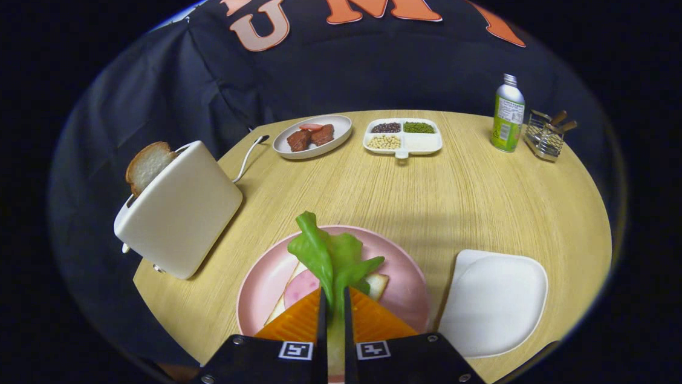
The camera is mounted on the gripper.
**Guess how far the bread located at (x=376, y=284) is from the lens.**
17.5 cm

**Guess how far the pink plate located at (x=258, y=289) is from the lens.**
19.5 cm

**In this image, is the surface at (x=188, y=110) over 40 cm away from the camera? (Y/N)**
Y

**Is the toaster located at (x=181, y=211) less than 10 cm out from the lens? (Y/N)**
N

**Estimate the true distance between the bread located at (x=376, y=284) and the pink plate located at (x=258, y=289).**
14.0 cm

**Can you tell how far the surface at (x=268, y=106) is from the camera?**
86.3 cm

